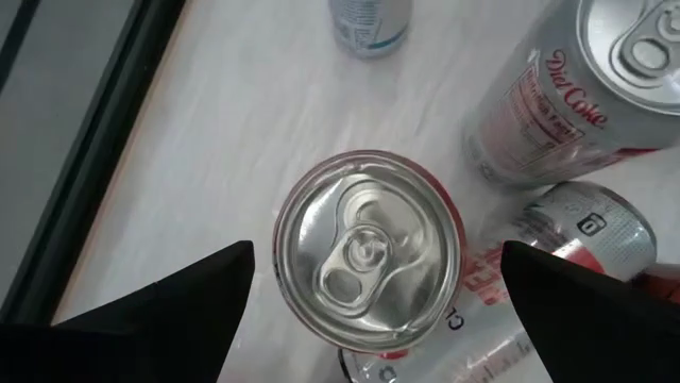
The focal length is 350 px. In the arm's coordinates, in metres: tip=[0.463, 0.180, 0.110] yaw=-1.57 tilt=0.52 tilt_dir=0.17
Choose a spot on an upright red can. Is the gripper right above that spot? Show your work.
Upright red can: at (366, 255)
Going straight down, the gripper lands at: (374, 254)
Error right in the image ≈ -0.002 m
Error up in the image ≈ 0.000 m
Image right, in the arm's axes = (cos(yaw), sin(yaw)) = (cos(-1.57), sin(-1.57)) = (0.001, -1.000)
Image up, in the arm's axes = (-sin(yaw), cos(yaw)) = (1.000, 0.001)
Move = error right × image right + error up × image up = -0.002 × (0.001, -1.000) + 0.000 × (1.000, 0.001) = (0.000, 0.002) m
Goal = tip + move = (0.463, 0.180) + (0.000, 0.002) = (0.463, 0.182) m
Distance to move = √(0.000² + 0.002²) = 0.002 m
Lined up (within 0.02 m)? 0.002 < 0.02, so yes
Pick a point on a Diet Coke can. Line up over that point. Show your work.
Diet Coke can: at (580, 86)
Going straight down, the gripper lands at: (374, 254)
Error right in the image ≈ 0.064 m
Error up in the image ≈ 0.051 m
Image right, in the arm's axes = (cos(yaw), sin(yaw)) = (cos(-1.57), sin(-1.57)) = (0.001, -1.000)
Image up, in the arm's axes = (-sin(yaw), cos(yaw)) = (1.000, 0.001)
Move = error right × image right + error up × image up = 0.064 × (0.001, -1.000) + 0.051 × (1.000, 0.001) = (0.051, -0.064) m
Goal = tip + move = (0.463, 0.180) + (0.051, -0.064) = (0.514, 0.116) m
Distance to move = √(0.051² + (-0.064)²) = 0.082 m
Already lined up (within 0.02 m)? 0.082 ≥ 0.02, so no
